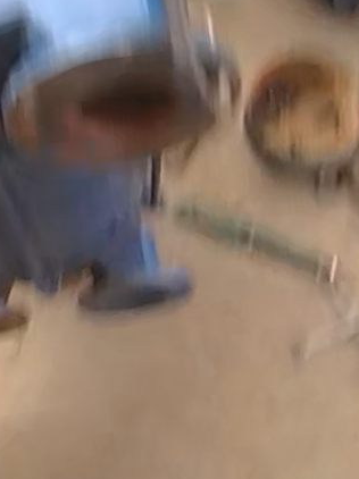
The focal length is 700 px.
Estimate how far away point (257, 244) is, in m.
1.504
